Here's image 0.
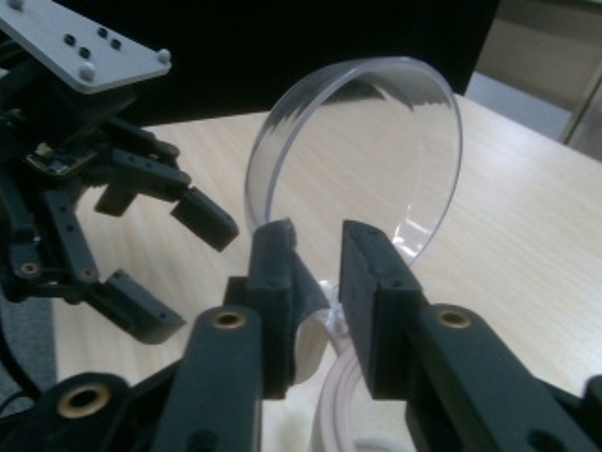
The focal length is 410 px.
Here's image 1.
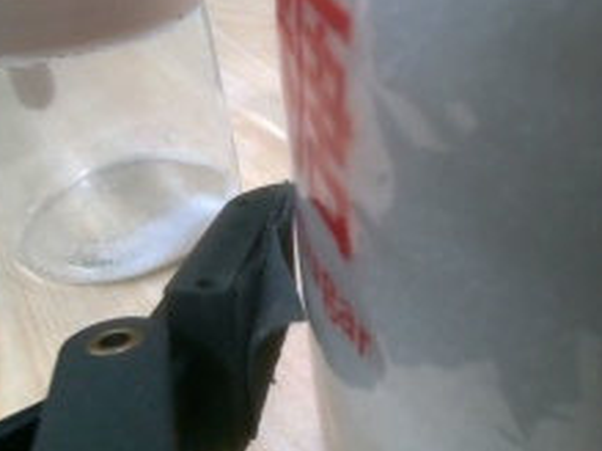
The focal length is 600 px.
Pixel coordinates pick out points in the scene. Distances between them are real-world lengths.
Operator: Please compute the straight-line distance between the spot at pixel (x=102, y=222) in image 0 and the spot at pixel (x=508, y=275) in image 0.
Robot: 32.7 cm
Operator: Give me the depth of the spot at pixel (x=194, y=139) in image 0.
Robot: 45.5 cm
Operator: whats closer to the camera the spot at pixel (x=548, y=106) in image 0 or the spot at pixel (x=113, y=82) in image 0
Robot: The spot at pixel (x=113, y=82) in image 0
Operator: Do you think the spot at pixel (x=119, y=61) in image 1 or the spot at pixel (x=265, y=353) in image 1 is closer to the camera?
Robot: The spot at pixel (x=265, y=353) in image 1
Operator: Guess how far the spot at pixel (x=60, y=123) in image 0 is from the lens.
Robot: 16.8 cm
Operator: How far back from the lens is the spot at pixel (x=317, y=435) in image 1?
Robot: 14.6 cm
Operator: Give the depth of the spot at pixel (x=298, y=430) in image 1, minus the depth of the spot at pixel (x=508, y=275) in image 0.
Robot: -17.9 cm
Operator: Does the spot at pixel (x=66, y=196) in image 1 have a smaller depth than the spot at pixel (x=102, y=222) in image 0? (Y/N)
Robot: Y
